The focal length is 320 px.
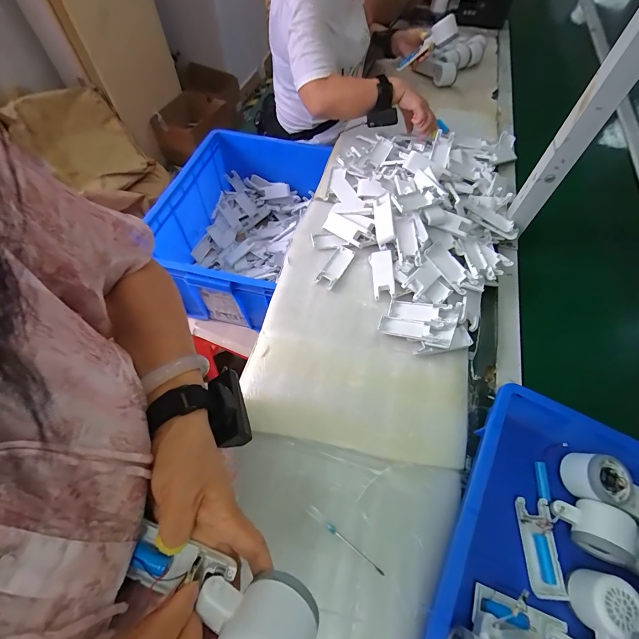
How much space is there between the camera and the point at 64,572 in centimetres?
18.4

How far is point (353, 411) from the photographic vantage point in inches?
19.28

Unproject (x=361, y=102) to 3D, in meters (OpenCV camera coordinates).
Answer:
(0.094, -0.488, 0.720)

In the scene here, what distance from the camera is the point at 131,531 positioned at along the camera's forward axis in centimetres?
22.4

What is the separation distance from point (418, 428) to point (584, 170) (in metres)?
0.778

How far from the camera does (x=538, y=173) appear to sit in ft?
1.875

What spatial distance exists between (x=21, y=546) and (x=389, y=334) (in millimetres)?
480

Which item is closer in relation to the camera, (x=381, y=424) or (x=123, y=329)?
(x=123, y=329)

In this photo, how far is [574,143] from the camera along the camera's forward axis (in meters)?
0.516

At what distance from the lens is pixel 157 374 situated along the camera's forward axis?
28.2 centimetres

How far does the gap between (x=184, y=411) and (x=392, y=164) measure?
662mm

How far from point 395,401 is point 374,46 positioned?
3.642 feet

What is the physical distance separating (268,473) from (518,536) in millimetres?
336

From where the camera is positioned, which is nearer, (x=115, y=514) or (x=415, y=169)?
(x=115, y=514)

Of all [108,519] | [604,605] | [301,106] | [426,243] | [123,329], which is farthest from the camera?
[301,106]

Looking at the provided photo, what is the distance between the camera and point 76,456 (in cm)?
18.6

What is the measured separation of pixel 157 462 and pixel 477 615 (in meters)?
0.403

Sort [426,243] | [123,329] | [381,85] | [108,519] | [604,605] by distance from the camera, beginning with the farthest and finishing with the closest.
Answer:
[381,85]
[426,243]
[604,605]
[123,329]
[108,519]

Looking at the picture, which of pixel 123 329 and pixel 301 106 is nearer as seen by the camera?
pixel 123 329

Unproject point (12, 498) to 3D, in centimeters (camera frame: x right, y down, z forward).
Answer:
(-16.0, 9.3, 16.7)

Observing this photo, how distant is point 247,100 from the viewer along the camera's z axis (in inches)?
88.30

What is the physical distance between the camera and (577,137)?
0.508 meters

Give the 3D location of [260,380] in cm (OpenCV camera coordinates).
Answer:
(-9.3, 9.7, 50.4)
